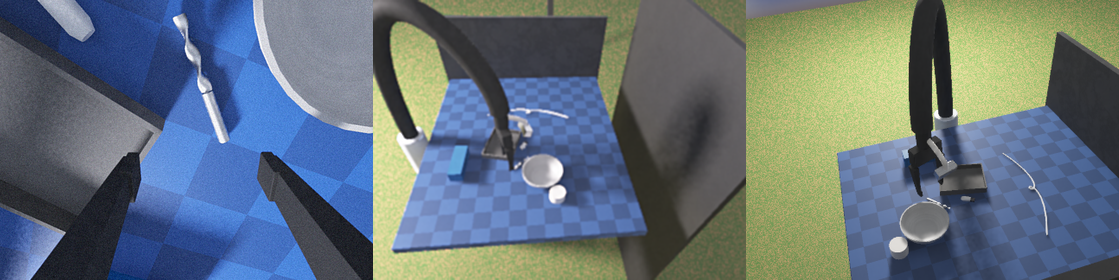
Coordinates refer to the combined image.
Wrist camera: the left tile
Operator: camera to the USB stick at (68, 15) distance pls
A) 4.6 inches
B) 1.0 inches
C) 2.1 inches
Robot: A) 4.6 inches
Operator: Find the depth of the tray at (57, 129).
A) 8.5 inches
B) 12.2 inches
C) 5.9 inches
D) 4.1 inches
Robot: C) 5.9 inches
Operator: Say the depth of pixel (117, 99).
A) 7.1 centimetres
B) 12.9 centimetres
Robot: B) 12.9 centimetres
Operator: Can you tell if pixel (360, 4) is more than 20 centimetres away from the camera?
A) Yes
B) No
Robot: B) No
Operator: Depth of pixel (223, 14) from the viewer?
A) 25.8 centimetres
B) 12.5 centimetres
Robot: B) 12.5 centimetres
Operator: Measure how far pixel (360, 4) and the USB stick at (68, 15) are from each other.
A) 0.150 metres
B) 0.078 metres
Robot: A) 0.150 metres
